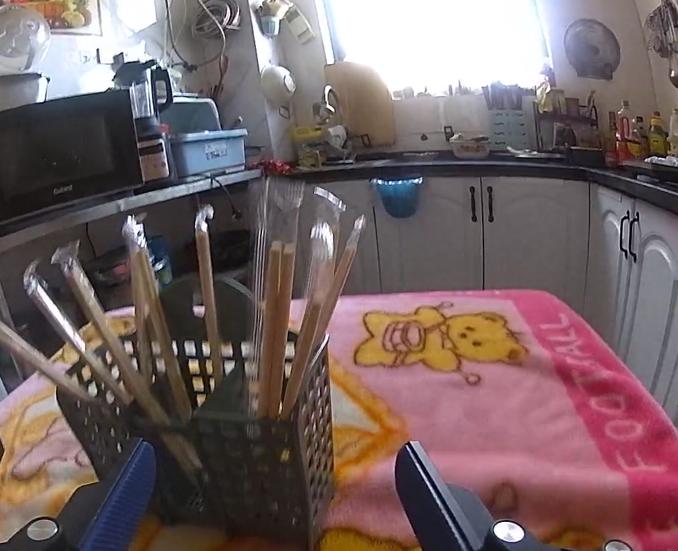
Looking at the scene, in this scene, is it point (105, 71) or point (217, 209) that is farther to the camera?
point (217, 209)

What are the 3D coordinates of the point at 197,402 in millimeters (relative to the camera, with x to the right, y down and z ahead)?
(-105, 94, 287)

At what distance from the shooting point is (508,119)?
1.768 m

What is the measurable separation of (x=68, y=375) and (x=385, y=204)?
4.400 feet

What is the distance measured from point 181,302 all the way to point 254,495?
5.42 inches

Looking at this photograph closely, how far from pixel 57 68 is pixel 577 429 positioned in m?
1.660

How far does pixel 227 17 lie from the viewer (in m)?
1.640

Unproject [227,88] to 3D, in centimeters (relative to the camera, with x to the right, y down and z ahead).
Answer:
(-50.6, -94.1, 185.5)

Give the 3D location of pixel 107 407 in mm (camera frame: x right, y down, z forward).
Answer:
(-143, 79, 219)

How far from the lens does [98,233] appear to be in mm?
1297

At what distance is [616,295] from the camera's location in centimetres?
103.6

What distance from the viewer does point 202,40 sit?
67.67 inches

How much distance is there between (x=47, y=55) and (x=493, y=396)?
159.9 cm

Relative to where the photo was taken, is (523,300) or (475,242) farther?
(475,242)

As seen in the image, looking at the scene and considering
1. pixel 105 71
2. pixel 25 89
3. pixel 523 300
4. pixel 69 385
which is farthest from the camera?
pixel 105 71

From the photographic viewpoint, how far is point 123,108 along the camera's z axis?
0.846m

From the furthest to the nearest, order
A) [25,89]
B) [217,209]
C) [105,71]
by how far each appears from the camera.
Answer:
[217,209] > [105,71] > [25,89]

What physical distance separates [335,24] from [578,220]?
5.259 feet

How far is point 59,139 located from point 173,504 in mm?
863

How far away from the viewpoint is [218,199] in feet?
5.900

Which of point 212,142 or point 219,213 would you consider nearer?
point 212,142

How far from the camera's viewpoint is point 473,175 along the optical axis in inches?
55.63

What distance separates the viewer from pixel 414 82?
1.964 m
